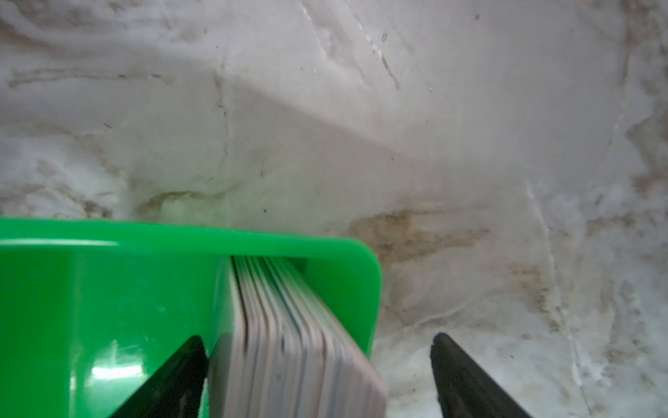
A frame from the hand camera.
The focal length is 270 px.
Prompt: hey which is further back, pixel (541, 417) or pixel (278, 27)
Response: Pixel (541, 417).

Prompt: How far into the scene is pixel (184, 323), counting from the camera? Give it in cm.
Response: 10.9 centimetres.

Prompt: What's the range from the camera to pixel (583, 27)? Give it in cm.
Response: 10.6 centimetres.

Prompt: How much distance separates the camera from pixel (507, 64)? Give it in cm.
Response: 10.5 centimetres.

